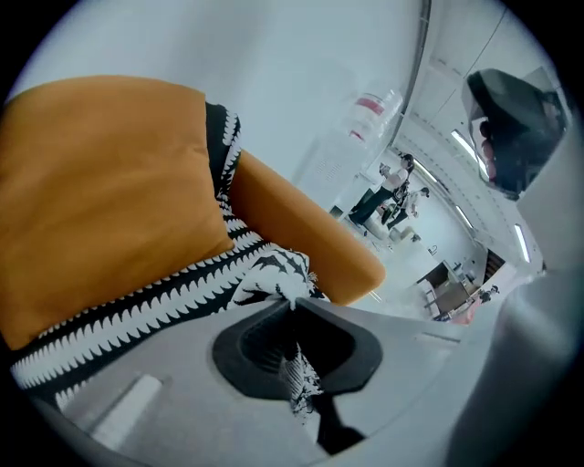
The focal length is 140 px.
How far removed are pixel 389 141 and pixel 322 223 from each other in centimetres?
620.5

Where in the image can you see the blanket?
[269, 271]

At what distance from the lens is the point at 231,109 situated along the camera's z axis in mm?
329

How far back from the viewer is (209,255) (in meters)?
0.236

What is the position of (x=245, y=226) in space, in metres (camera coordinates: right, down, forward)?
(-0.133, -0.016, 0.396)

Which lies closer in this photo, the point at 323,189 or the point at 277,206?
the point at 277,206

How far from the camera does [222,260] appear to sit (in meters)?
0.258

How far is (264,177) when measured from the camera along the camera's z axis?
37.8cm

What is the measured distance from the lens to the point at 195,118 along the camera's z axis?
0.195 m

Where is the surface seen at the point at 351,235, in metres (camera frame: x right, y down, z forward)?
(0.153, 0.010, 0.328)

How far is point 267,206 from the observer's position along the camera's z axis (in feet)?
1.240

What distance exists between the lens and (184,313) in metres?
0.160

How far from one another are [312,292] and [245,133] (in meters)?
0.604

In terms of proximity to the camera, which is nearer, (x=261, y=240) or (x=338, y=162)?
(x=261, y=240)

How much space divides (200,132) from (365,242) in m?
2.479

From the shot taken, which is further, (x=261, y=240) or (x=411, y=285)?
(x=411, y=285)

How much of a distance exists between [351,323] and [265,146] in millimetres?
718

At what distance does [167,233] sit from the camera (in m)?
0.160
